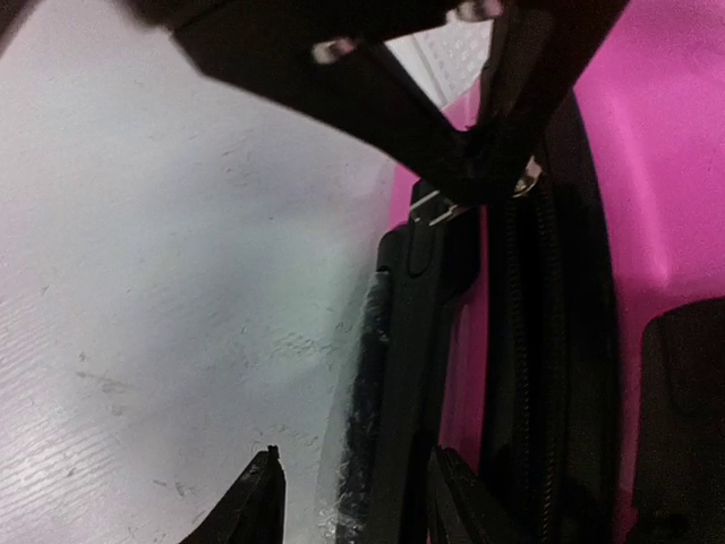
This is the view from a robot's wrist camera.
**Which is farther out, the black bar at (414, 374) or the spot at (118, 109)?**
the spot at (118, 109)

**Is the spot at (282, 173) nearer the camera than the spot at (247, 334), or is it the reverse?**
the spot at (247, 334)

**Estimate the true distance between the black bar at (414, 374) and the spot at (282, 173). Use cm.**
approx. 13.2 cm

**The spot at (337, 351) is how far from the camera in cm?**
approx. 19.4 cm

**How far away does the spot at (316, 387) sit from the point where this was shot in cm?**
approx. 18.3 cm

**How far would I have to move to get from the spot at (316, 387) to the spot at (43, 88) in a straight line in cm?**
approx. 20.7 cm

